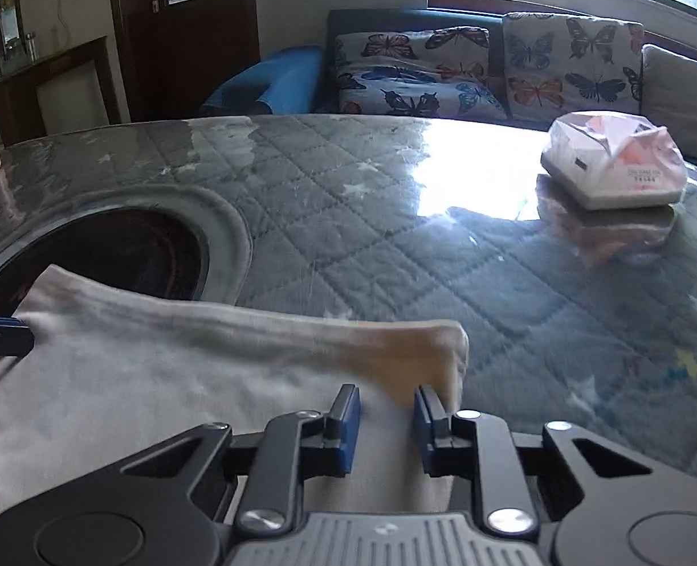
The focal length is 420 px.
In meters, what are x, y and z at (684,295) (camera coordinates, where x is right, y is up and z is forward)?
(0.218, -0.006, 0.213)

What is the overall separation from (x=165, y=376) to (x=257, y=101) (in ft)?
3.47

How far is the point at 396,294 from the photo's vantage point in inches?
9.03

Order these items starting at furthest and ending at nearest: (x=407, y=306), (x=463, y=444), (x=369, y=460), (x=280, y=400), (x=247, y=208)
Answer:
(x=247, y=208), (x=407, y=306), (x=280, y=400), (x=369, y=460), (x=463, y=444)

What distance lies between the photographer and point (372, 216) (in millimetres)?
291

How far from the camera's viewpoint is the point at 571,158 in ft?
0.98

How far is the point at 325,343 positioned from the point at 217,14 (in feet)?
7.44

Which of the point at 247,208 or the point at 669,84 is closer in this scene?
the point at 247,208

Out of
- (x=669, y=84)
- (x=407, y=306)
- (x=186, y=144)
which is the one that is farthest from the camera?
(x=669, y=84)

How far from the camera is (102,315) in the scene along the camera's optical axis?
0.22m

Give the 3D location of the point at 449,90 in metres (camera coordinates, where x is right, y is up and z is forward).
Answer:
(0.355, 0.704, 1.395)

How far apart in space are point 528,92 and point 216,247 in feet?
5.07

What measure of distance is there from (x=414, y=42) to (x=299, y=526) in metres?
1.71

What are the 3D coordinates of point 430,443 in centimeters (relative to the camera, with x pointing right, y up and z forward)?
(1.9, -3.9, 9.5)

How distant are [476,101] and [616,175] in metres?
1.27

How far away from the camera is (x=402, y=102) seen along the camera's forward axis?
1.36m

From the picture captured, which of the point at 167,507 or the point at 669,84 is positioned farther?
the point at 669,84

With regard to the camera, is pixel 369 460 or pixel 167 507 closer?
pixel 167 507

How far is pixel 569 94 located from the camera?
136.6 cm

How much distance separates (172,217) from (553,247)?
28.2 cm

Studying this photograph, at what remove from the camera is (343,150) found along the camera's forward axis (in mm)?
383

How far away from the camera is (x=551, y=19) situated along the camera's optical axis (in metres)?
1.27

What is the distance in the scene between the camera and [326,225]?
0.28m
